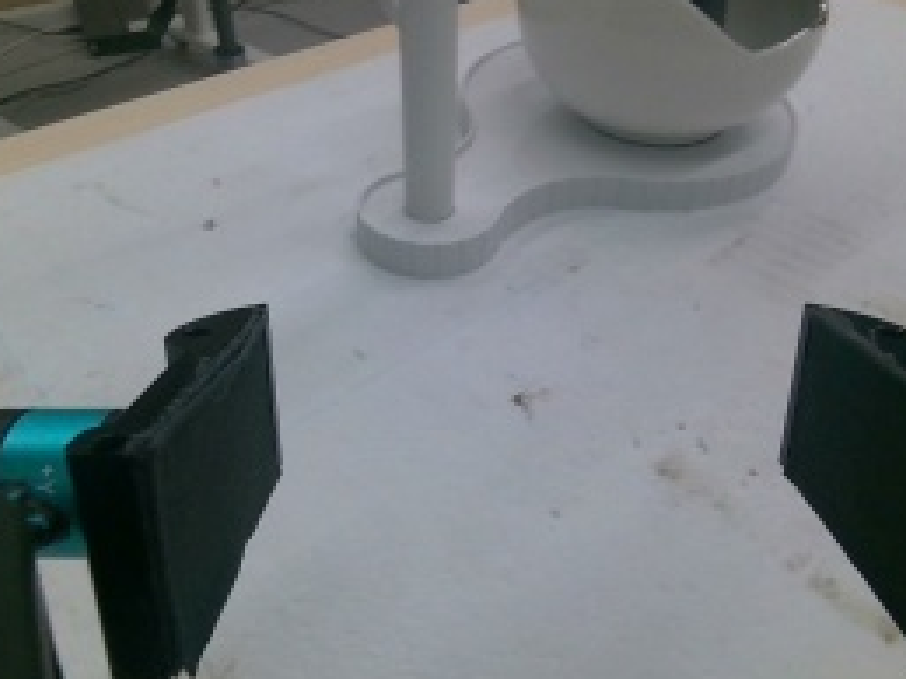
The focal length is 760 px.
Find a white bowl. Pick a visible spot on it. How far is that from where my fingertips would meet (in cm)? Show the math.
Where the fingertips would meet: pixel (530, 396), depth ≈ 11.4 cm
White bowl: pixel (662, 75), depth ≈ 30.0 cm
Forward = object depth − fingertip depth = 30.0 − 11.4 = 18.6 cm
Right of the fingertips ≈ 6.8 cm
Down from the fingertips ≈ -11.5 cm
Straight-line distance = √(forward² + right² + down²) = √(18.6² + 6.8² + (-11.5)²) = 22.9 cm
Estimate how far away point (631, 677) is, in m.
0.183
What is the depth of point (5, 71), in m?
1.792
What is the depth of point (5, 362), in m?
0.252
